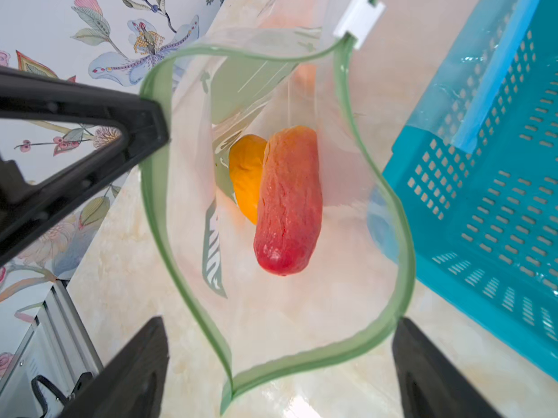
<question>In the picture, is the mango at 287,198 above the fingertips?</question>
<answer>Yes.</answer>
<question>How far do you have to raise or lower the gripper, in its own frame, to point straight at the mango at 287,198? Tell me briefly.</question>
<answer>Shift 3.0 cm down.</answer>
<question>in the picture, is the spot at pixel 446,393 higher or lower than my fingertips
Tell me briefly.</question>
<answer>The spot at pixel 446,393 is lower in the picture.</answer>
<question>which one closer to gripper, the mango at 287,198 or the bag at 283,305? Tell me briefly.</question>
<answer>My pick is the mango.</answer>
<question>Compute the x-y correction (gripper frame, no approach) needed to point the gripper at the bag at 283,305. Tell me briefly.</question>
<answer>Move 0.3 cm left and 18.8 cm down.</answer>
